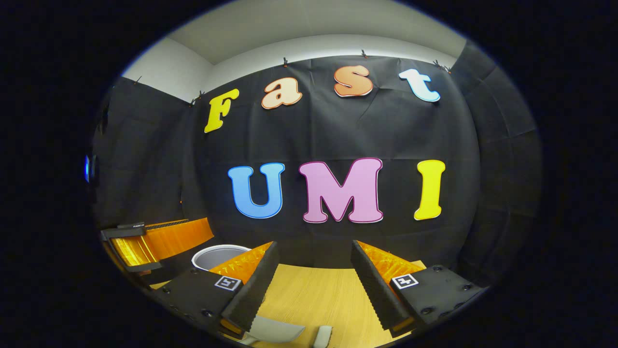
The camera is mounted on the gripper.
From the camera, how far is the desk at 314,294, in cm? 44.9cm
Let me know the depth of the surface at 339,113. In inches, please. 20.2in
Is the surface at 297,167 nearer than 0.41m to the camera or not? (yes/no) no
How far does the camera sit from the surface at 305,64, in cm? 49.4cm
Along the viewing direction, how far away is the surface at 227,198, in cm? 66.0cm
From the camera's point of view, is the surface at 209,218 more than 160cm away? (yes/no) no
